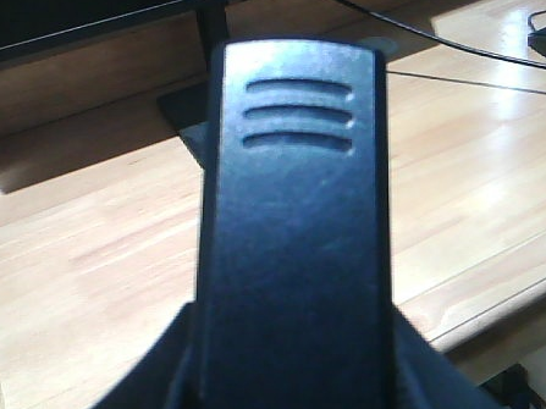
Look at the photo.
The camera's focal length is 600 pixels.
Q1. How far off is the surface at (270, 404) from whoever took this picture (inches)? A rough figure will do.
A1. ~4 inches

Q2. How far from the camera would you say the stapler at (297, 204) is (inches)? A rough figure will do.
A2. ~4 inches

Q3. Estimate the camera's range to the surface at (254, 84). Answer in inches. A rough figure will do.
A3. ~4 inches

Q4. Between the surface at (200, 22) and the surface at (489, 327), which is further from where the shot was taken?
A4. The surface at (200, 22)

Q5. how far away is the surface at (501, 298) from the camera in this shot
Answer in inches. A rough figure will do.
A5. ~18 inches

